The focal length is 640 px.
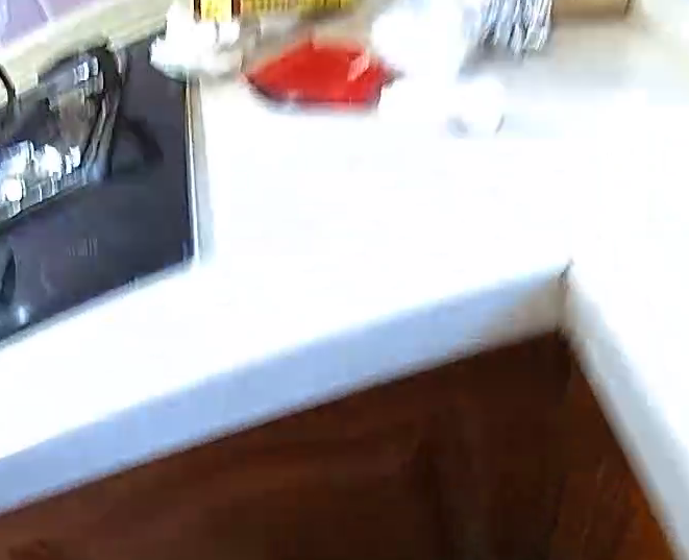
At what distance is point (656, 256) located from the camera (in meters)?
0.24

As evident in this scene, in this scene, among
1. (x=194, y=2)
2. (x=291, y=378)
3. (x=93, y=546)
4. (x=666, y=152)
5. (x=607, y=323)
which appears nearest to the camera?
(x=607, y=323)

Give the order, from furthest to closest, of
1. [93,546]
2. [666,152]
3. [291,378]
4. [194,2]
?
[194,2], [93,546], [666,152], [291,378]

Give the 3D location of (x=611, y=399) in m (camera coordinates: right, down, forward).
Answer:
(0.102, 0.041, 0.227)

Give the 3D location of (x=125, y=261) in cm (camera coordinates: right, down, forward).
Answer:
(-10.7, -1.3, 30.4)

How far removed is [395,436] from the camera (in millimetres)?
335

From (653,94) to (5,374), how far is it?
14.80 inches

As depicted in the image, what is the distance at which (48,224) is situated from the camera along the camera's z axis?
351 mm

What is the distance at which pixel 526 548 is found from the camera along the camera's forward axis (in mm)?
494

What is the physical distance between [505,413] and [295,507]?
138 millimetres

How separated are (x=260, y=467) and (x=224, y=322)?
0.347ft

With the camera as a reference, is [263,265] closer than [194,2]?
Yes

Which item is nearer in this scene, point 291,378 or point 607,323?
point 607,323

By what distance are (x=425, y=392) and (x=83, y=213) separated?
0.22 meters

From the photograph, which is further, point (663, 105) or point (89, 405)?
point (663, 105)

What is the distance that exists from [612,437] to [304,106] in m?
0.25

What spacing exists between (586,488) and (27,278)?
0.34 metres

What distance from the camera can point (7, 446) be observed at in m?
0.24

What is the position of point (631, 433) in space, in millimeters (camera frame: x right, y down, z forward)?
(105, 51, 212)

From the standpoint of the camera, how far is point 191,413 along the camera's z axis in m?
0.25

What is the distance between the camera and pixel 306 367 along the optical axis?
252 mm

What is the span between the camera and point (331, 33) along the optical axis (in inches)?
18.45

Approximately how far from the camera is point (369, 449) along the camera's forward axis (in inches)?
13.34
